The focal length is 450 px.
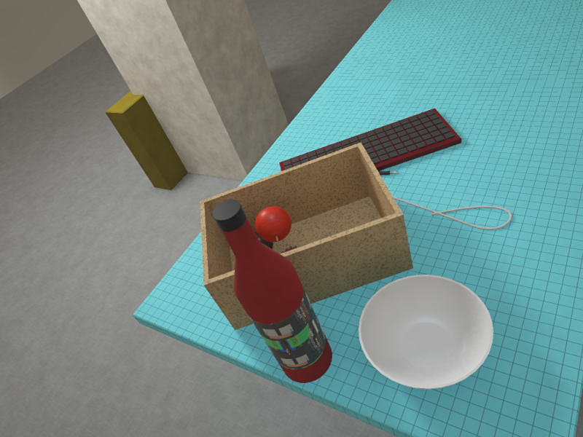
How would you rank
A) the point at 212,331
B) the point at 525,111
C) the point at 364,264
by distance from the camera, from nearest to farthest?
the point at 364,264 → the point at 212,331 → the point at 525,111

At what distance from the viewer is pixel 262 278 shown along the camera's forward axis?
49.1 cm

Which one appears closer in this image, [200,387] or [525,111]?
[525,111]

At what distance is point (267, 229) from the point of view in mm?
750

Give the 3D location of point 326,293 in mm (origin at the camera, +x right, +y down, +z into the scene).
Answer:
(54, 118, 708)

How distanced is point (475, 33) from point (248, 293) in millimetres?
1032

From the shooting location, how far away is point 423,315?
0.64 meters

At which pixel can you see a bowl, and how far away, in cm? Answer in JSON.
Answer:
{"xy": [425, 331], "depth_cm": 62.1}

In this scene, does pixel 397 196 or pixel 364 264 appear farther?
pixel 397 196

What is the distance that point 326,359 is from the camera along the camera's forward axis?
61.9 cm

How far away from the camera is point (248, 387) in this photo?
136.4 cm

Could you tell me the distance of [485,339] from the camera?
55.5 cm

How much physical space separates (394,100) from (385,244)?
0.52m

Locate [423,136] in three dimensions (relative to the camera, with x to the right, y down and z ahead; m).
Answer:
(0.265, -0.165, 0.909)

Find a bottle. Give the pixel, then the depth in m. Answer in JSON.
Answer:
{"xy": [274, 298], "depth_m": 0.500}

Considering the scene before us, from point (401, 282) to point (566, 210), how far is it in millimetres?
295

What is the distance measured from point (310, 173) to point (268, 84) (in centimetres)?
143.8

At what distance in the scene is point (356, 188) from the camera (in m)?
0.83

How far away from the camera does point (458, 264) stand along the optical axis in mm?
688
